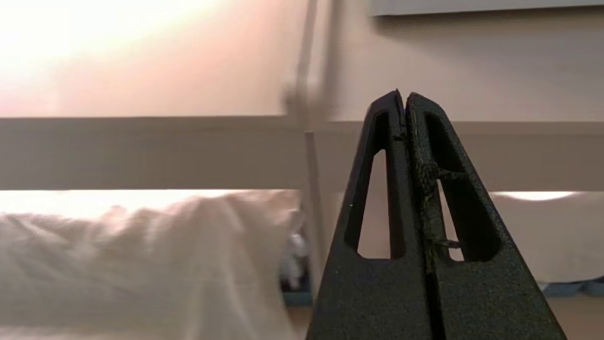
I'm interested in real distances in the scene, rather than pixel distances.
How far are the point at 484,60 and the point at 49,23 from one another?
426mm

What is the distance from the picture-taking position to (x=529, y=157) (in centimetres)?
40.3

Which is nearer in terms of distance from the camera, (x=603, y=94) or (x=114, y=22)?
(x=603, y=94)

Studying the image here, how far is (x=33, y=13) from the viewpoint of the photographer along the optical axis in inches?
20.96

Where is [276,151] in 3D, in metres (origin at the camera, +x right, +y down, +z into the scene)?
(-0.021, -0.016, 0.433)

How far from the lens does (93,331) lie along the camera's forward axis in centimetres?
82.9

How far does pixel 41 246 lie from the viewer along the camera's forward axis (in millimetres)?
781

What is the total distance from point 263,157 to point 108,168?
138 mm

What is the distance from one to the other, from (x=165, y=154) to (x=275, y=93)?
110 millimetres

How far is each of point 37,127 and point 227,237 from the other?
0.336 m

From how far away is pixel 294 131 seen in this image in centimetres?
41.1

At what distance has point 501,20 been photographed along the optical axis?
461 millimetres

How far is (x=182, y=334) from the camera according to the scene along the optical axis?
31.24 inches

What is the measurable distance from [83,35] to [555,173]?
459 mm

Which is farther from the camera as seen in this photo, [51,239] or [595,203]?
[51,239]

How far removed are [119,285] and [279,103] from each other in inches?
20.02

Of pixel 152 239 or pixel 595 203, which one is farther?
pixel 152 239

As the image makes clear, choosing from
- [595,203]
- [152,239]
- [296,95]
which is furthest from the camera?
[152,239]

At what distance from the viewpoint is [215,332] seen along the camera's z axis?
30.69 inches

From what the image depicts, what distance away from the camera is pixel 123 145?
1.432 feet

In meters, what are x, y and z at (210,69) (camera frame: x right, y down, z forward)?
(-0.078, -0.088, 0.443)

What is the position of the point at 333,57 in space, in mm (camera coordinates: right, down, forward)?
(29, -101, 442)

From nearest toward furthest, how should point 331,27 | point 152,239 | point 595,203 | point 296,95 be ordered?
point 296,95 < point 331,27 < point 595,203 < point 152,239
